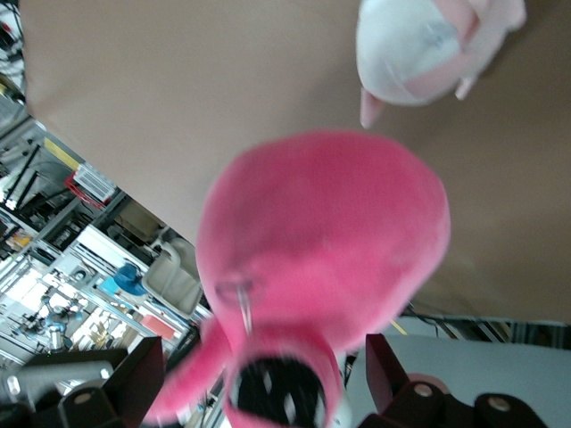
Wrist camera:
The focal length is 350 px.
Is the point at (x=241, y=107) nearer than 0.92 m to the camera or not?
Yes.
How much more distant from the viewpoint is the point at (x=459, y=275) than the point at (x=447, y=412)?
0.635 m.
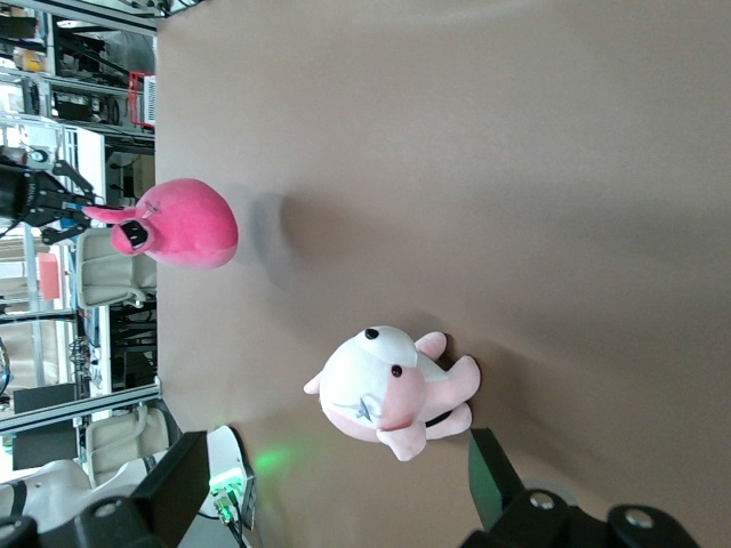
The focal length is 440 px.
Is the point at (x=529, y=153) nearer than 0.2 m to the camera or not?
No.
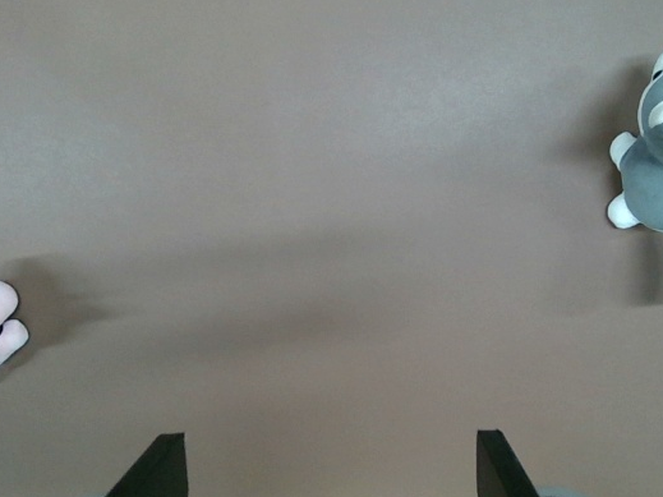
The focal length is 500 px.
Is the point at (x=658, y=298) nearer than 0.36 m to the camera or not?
No.
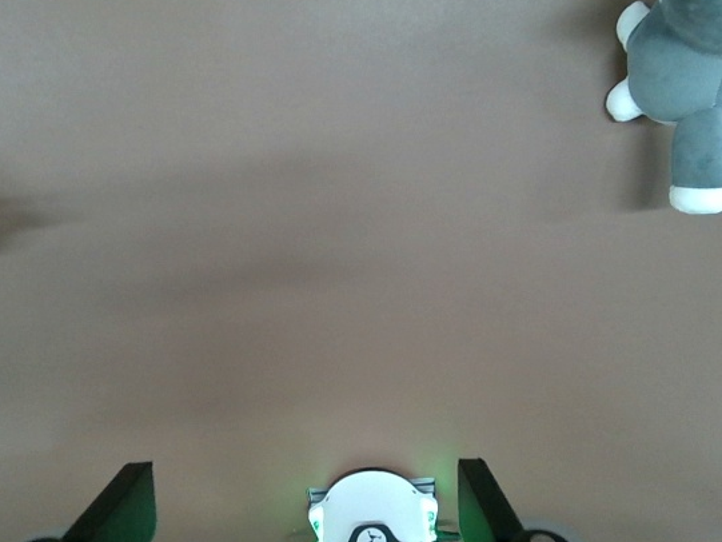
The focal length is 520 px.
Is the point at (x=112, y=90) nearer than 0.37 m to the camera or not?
No.
